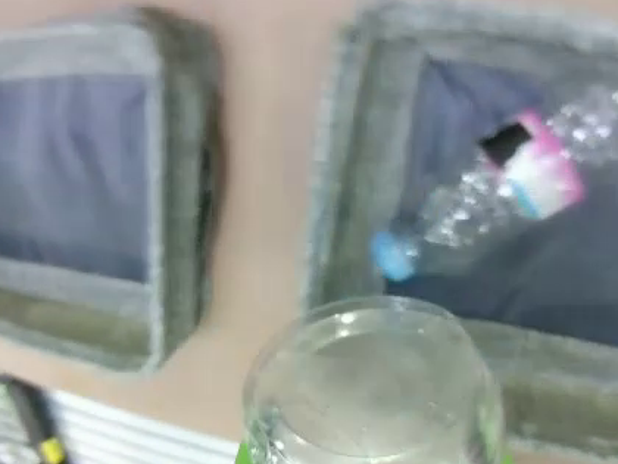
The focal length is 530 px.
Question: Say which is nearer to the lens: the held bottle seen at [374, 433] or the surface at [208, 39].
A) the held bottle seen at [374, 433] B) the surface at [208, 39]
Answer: A)

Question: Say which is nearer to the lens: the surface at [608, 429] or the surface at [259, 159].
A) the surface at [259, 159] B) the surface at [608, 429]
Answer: B)

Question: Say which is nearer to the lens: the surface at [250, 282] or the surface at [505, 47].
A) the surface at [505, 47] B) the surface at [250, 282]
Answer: A)

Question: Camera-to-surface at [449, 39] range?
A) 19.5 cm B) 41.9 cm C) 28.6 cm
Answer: C)

